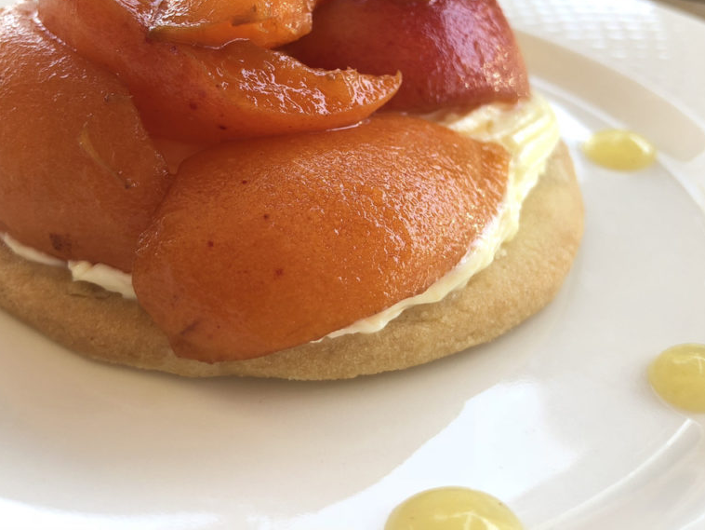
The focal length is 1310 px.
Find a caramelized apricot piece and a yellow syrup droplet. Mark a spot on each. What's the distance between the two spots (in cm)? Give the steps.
Caramelized apricot piece: pixel (310, 232), depth ≈ 15.5 cm
Yellow syrup droplet: pixel (702, 378), depth ≈ 16.1 cm
Difference in the image plane ≈ 5.1 cm
Depth difference = 16.1 − 15.5 = 0.6 cm
Total distance = √(difference in the image plane² + depth difference²) = √(5.1² + 0.6²) = 5.1 cm
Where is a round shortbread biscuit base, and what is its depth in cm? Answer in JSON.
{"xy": [321, 359], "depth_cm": 16.0}
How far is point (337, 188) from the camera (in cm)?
15.8
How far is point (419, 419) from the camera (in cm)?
15.8
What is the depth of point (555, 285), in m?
0.176
